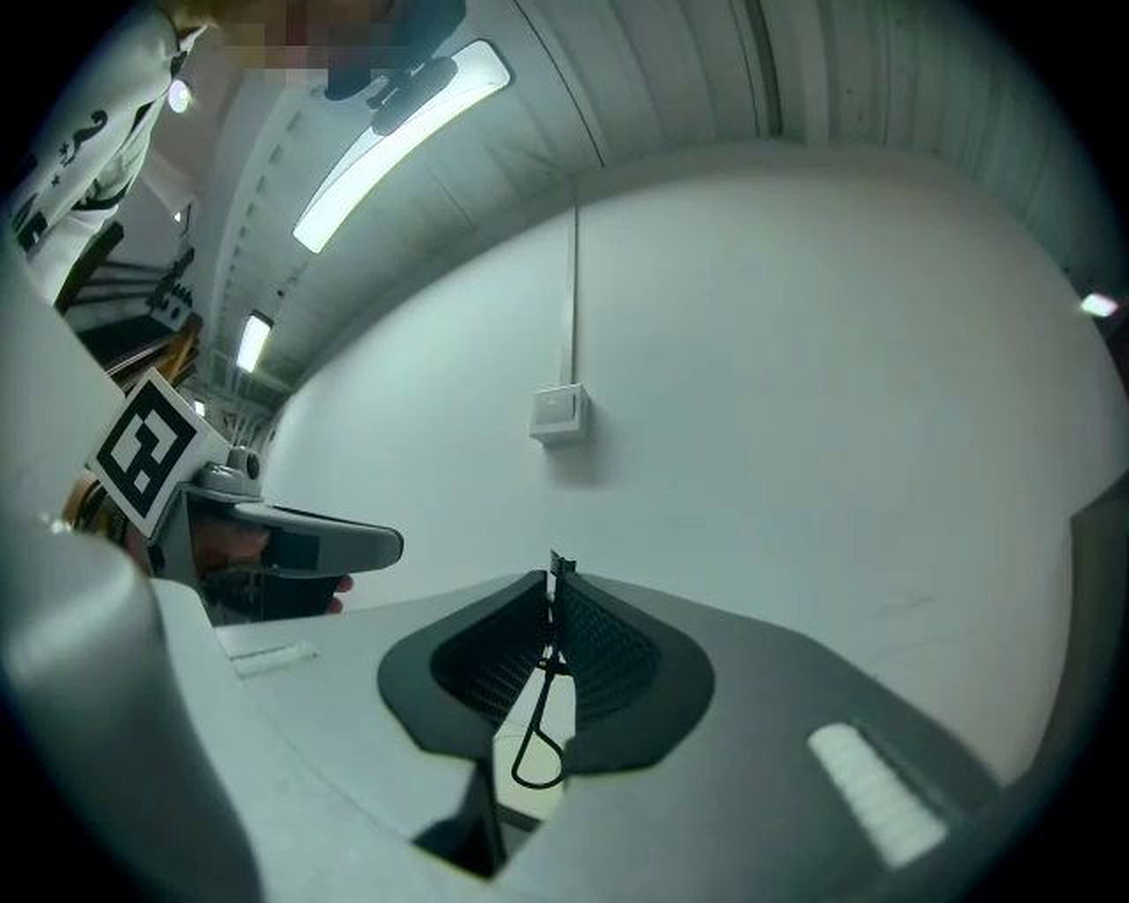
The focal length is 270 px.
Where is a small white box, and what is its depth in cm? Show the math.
Pixel: (558, 410)
Edges: (533, 414), (588, 414)
Size in pixels = 588 - 533 = 55 px
True size ≈ 8.8 cm
Distance from the camera = focal length × true size / size in pixels = 270 × 8.8 / 55 = 43.2 cm
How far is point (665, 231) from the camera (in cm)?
51.0
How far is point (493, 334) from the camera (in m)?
0.635
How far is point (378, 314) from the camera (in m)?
1.252
